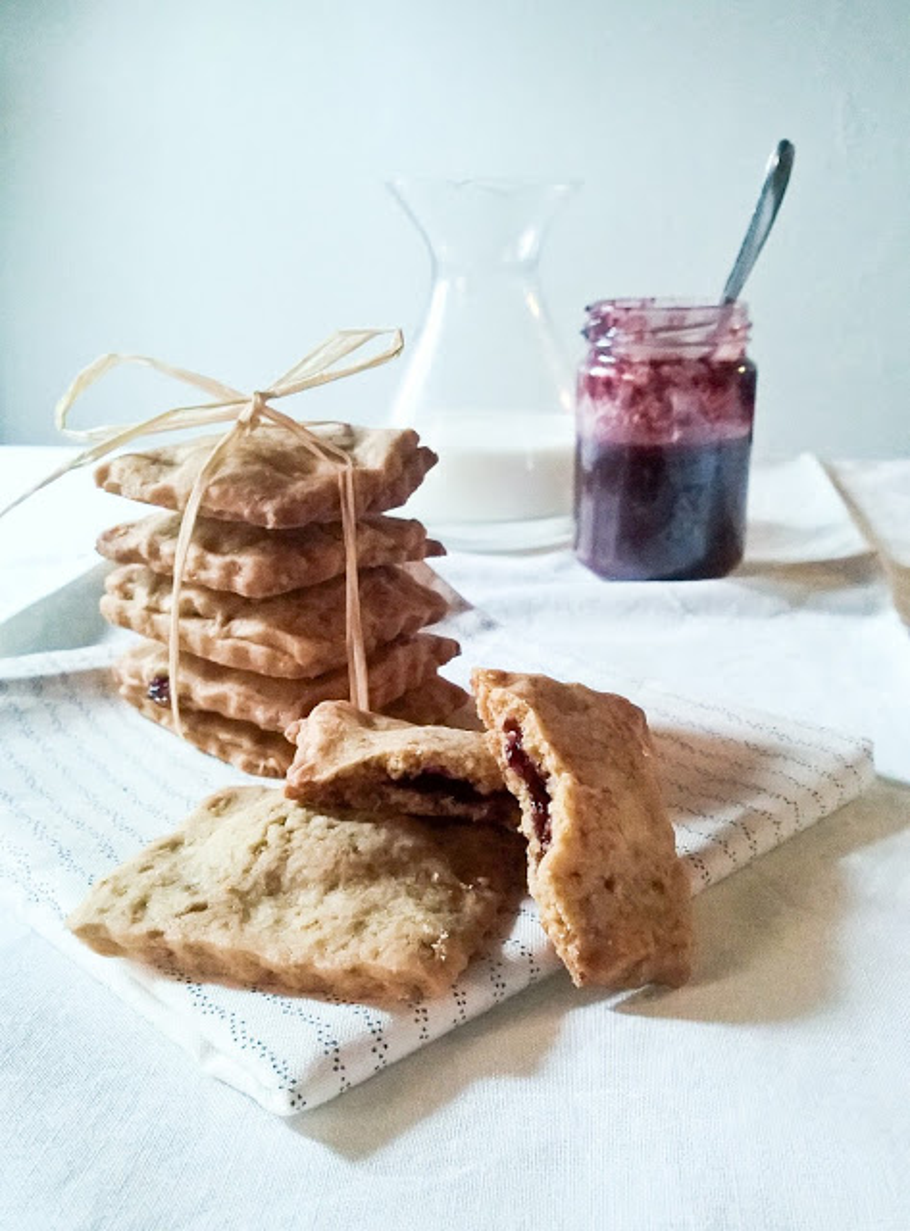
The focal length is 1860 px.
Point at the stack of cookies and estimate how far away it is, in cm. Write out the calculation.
Location: (276, 587)
Edges: (106, 583), (441, 595)
Size in the image = √((441 − 106)² + (595 − 583)²) = 335 px
Real size ≈ 9.2 cm
Depth = focal length × real size / size in the image = 1860 × 9.2 / 335 = 51.1 cm
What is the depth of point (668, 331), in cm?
63.0
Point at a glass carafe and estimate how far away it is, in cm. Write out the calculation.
Location: (489, 368)
Edges: (474, 179), (501, 549)
Size in the image = √((501 − 474)² + (549 − 179)²) = 371 px
Real size ≈ 13.8 cm
Depth = focal length × real size / size in the image = 1860 × 13.8 / 371 = 69.2 cm
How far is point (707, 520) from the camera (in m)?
0.65
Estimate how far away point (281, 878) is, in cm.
42.6
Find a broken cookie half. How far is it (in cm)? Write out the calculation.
Location: (591, 828)
Edges: (533, 678), (649, 981)
Size in the image = √((649 − 533)² + (981 − 678)²) = 324 px
Real size ≈ 7.4 cm
Depth = focal length × real size / size in the image = 1860 × 7.4 / 324 = 42.5 cm
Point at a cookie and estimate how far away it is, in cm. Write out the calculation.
Location: (306, 899)
Edges: (72, 914), (514, 899)
Size in the image = √((514 − 72)² + (914 − 899)²) = 442 px
Real size ≈ 10.0 cm
Depth = focal length × real size / size in the image = 1860 × 10.0 / 442 = 42.1 cm
